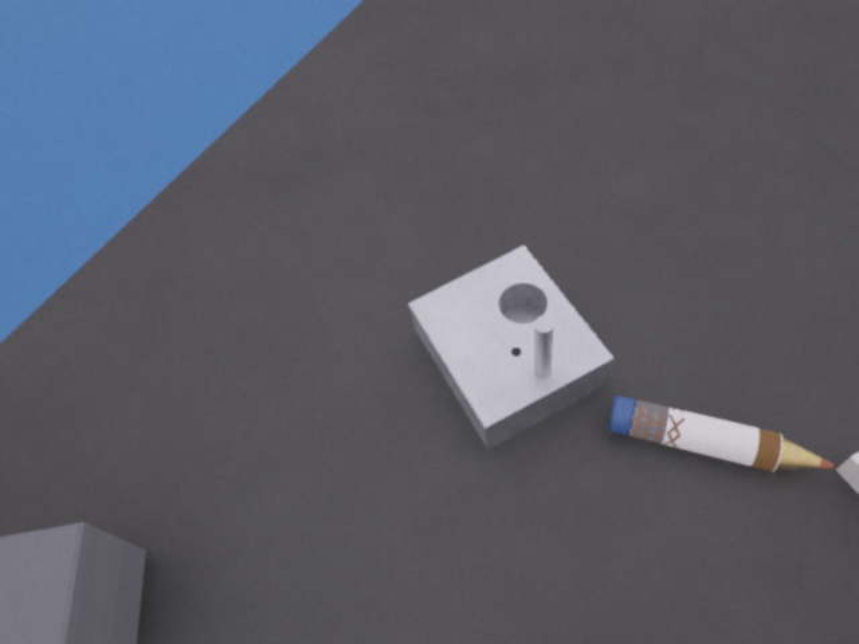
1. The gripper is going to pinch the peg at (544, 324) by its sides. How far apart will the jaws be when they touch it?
8 mm
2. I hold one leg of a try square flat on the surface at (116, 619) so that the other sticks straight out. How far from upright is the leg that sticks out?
90 deg
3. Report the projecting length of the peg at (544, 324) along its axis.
42 mm
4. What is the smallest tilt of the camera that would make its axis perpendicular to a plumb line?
57 deg
